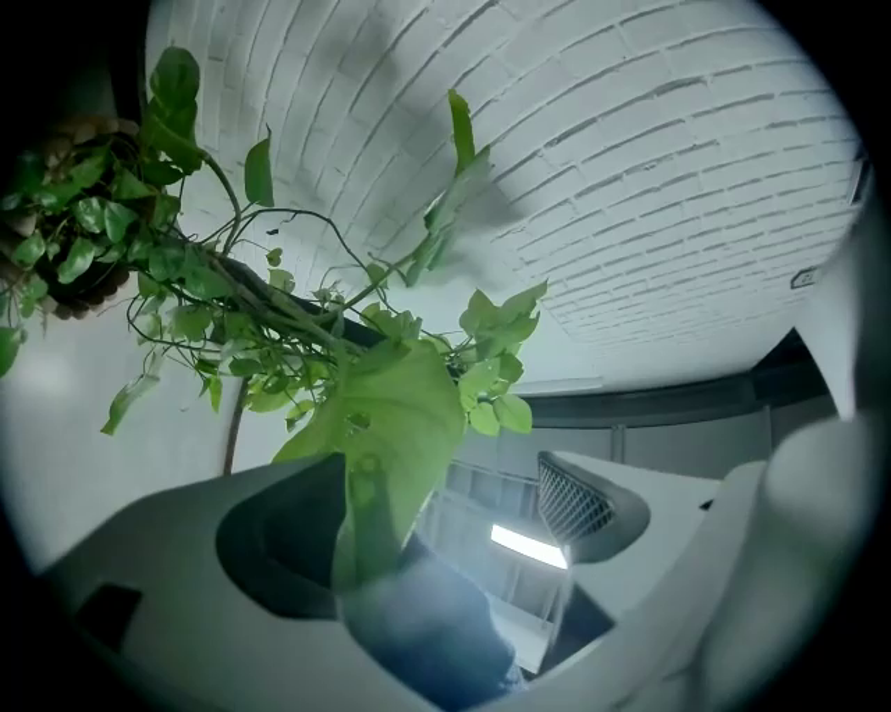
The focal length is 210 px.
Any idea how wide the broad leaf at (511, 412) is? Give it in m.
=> 0.124
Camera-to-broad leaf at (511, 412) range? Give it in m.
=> 0.692
